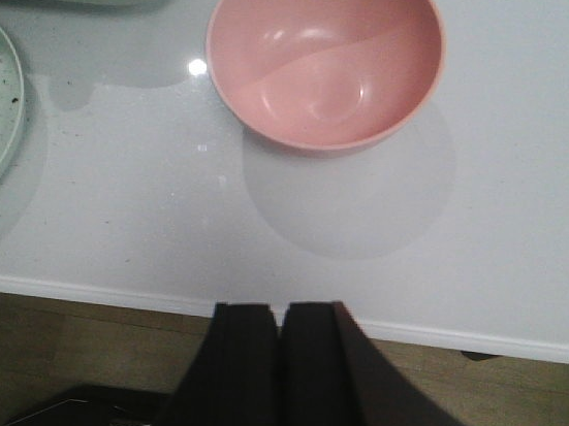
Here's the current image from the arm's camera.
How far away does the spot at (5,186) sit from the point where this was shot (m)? 0.332 m
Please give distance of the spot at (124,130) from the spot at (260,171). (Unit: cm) 9.8 cm
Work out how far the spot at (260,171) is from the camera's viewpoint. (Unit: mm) 334 mm
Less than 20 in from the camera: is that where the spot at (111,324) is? no
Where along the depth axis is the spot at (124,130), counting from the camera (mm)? 343 mm
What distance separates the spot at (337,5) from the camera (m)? 0.336 m
